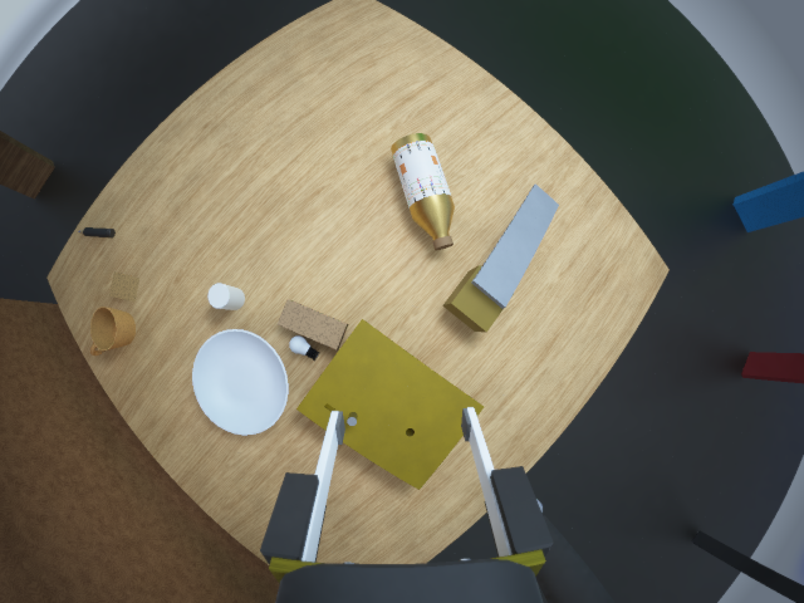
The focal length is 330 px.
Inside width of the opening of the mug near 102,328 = 0.073 meters
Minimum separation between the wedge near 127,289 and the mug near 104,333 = 0.022 meters
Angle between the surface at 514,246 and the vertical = 74°
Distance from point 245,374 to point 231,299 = 0.127 meters
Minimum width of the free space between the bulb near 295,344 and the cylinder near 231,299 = 0.102 meters
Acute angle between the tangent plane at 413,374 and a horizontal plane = 0°
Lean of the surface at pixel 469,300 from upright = 90°
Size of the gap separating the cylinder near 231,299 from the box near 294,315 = 0.075 meters
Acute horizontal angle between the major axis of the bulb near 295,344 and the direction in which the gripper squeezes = 32°
